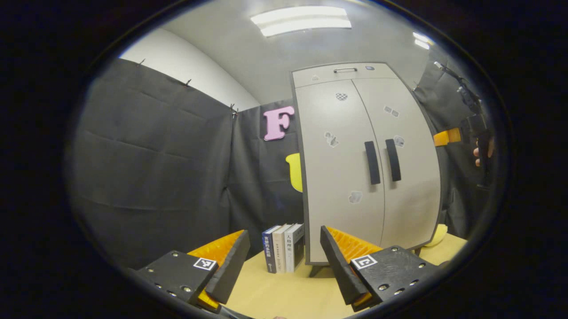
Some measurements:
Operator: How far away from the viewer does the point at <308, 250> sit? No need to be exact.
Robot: Looks like 0.42 m.
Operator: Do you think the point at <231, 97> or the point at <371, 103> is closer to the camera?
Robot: The point at <371, 103> is closer to the camera.
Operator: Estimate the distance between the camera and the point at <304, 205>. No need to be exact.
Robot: The depth is 0.47 m.
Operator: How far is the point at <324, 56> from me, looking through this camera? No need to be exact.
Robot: Around 1.64 m.
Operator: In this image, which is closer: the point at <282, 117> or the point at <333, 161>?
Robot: The point at <333, 161> is nearer the lens.
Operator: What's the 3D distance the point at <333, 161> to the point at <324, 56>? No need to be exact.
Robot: Estimated: 2.34 m.
